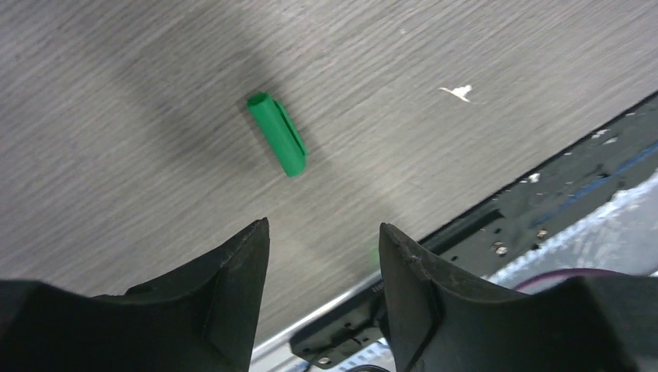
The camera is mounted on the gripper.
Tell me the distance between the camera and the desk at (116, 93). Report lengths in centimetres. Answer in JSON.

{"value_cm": 13.0}

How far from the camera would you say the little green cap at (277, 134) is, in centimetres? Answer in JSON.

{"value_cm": 15.2}

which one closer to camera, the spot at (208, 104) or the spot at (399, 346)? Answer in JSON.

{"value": "spot at (399, 346)"}

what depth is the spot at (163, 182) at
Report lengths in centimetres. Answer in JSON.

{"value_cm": 15.9}

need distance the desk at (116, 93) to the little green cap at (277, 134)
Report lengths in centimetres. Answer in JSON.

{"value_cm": 6.5}

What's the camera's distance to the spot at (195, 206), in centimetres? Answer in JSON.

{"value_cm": 17.3}

